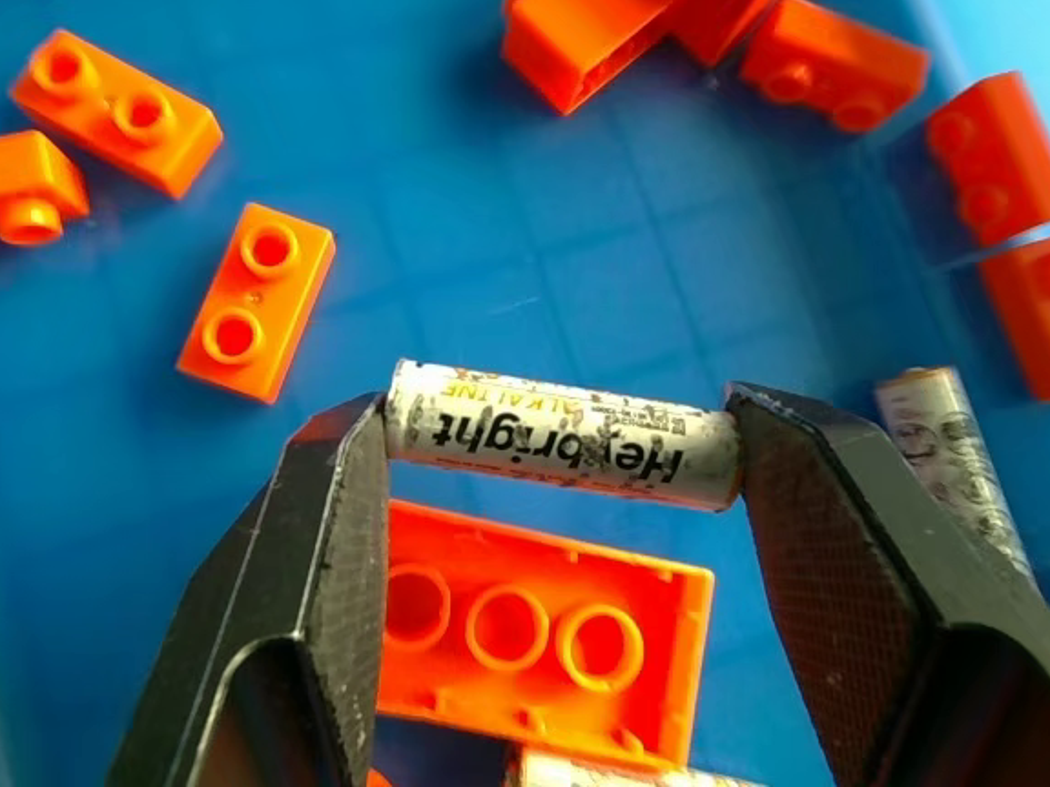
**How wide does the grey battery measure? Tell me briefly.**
Probably around 1.4 cm.

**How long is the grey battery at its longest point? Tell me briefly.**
Probably 4.9 cm.

